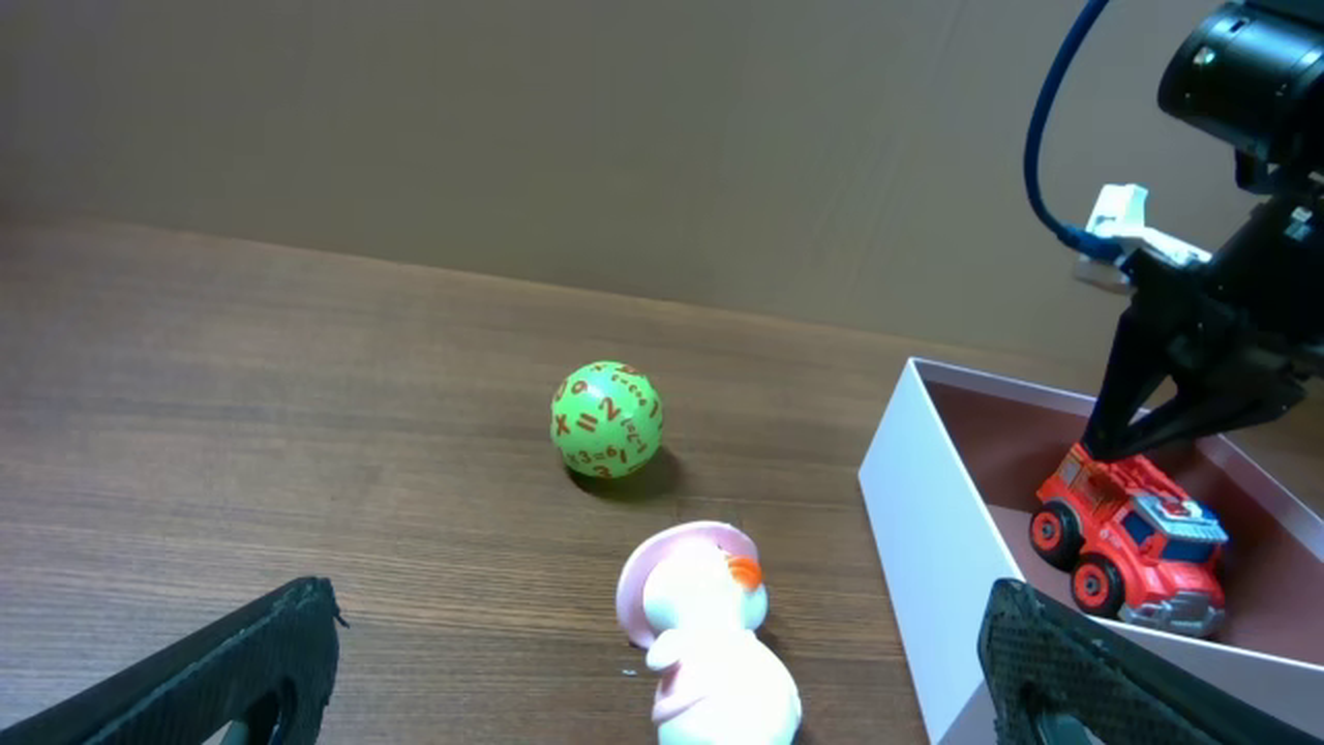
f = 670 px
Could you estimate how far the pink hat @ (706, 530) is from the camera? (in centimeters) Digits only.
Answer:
29.6
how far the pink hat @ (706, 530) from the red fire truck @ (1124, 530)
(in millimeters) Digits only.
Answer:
232
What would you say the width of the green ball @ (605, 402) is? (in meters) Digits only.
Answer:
0.059
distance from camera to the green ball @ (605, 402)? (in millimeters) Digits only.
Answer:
353
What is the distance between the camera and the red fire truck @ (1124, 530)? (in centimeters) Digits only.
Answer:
35.2
